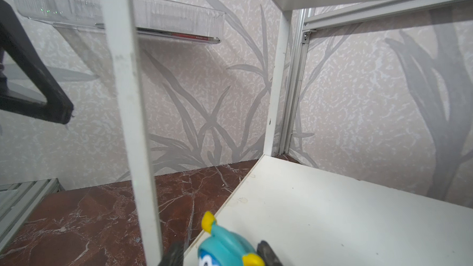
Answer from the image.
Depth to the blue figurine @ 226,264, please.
2.8 in.

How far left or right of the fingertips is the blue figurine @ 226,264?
0.2 in to the right.

